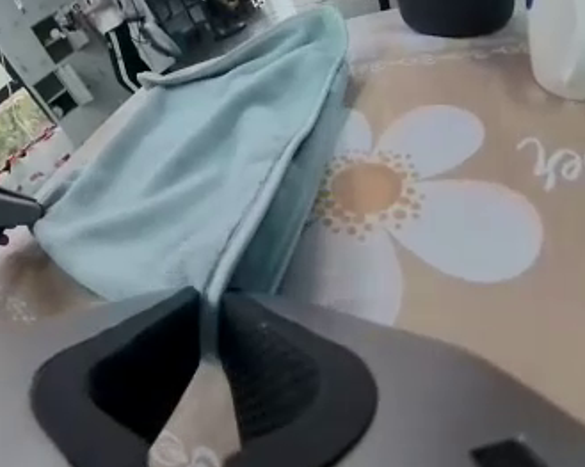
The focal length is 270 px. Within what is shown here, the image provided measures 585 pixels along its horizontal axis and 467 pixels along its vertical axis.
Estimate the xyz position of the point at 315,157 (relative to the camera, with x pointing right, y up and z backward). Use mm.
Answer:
(17, 50, -177)

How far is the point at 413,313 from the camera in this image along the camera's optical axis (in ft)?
0.411

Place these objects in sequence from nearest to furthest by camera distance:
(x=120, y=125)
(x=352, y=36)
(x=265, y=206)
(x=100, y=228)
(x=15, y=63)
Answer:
1. (x=265, y=206)
2. (x=100, y=228)
3. (x=352, y=36)
4. (x=120, y=125)
5. (x=15, y=63)

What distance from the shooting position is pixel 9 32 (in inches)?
38.24

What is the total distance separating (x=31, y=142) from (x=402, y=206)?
3.137 meters

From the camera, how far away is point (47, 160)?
174.0 cm

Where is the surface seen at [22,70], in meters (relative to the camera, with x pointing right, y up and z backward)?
(-2.255, 1.278, -1.222)

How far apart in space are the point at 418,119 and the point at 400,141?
27 millimetres

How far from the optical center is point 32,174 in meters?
1.751

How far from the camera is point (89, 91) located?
5.803ft

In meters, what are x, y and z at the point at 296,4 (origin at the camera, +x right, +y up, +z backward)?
(0.192, 2.434, -2.283)

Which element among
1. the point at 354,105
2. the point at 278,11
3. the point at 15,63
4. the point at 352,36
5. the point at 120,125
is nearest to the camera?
the point at 354,105

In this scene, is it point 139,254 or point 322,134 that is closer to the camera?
point 139,254

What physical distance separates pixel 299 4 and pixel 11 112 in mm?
3453

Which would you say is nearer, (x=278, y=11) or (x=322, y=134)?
(x=322, y=134)

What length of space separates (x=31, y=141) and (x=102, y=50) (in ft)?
4.483

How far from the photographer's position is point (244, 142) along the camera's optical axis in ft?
0.600

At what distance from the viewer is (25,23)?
1.034 m

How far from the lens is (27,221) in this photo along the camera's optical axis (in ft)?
0.624

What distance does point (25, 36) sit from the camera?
109.3 centimetres

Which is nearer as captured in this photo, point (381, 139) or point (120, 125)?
point (381, 139)

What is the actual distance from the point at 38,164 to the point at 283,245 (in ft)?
9.364
